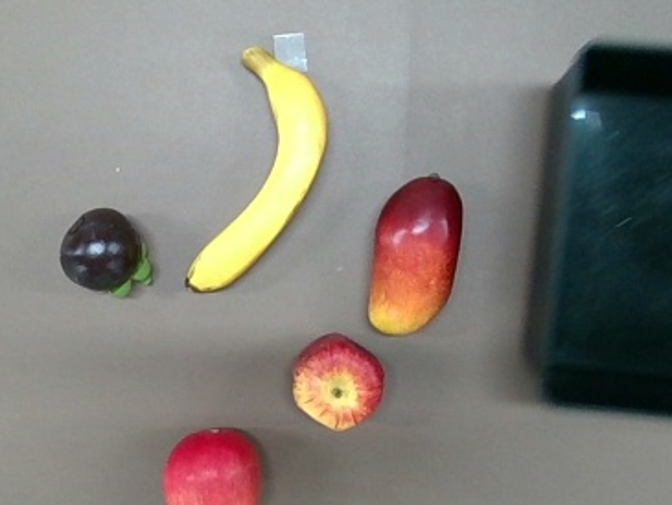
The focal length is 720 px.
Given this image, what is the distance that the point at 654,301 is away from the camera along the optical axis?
22.69 inches

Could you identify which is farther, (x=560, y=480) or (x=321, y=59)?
(x=560, y=480)

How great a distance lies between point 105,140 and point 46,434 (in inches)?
9.75

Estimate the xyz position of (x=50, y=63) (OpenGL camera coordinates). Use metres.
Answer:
(-0.224, 0.148, -0.546)

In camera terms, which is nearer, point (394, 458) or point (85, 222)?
point (85, 222)

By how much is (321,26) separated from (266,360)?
26.5 cm

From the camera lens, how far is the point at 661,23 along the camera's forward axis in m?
0.561

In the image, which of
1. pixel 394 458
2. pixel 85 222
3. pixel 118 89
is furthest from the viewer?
pixel 394 458

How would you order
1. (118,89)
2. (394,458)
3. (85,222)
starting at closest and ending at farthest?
(85,222) → (118,89) → (394,458)

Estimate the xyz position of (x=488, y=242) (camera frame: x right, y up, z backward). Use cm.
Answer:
(11.9, 0.8, -57.2)

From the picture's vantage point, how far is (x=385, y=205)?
54.0 cm

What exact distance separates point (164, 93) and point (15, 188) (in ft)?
0.468

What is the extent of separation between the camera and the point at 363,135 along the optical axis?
0.561 metres

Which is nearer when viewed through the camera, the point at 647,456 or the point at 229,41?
the point at 229,41

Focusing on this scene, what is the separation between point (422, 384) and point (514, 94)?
9.36 inches

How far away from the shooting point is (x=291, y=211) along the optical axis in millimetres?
532

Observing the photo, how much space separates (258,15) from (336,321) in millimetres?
246

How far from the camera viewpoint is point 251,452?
54.6cm

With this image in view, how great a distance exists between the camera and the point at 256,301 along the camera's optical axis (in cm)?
57.0

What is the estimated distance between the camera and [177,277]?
56.6 cm

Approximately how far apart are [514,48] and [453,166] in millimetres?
99

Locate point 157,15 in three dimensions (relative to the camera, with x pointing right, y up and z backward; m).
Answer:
(-0.138, 0.183, -0.546)

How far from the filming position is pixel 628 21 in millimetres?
560
